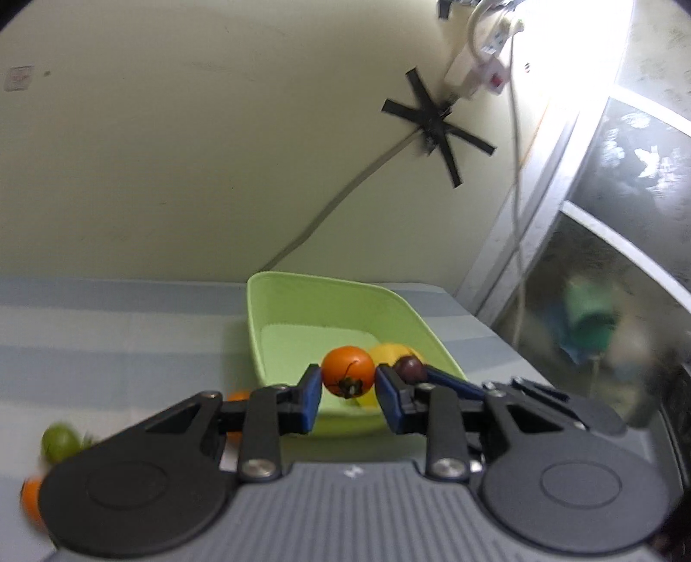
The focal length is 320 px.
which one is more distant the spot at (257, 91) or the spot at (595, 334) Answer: The spot at (595, 334).
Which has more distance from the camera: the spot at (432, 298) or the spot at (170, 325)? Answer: The spot at (432, 298).
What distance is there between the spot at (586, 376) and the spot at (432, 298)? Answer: 35.1 centimeters.
